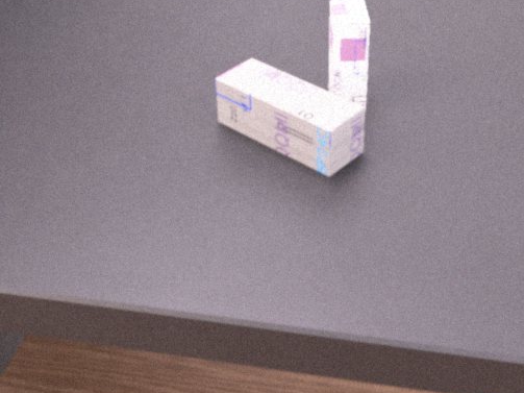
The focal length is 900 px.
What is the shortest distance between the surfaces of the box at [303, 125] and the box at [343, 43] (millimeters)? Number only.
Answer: 21
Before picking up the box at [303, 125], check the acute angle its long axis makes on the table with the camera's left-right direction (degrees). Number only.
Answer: 42
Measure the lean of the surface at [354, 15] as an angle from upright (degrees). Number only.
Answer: 90
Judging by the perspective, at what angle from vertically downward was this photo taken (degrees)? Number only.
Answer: 52
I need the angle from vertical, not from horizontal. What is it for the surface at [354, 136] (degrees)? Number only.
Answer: 0
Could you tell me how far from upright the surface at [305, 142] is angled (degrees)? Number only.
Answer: 0
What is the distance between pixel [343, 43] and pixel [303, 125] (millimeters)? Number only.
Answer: 61
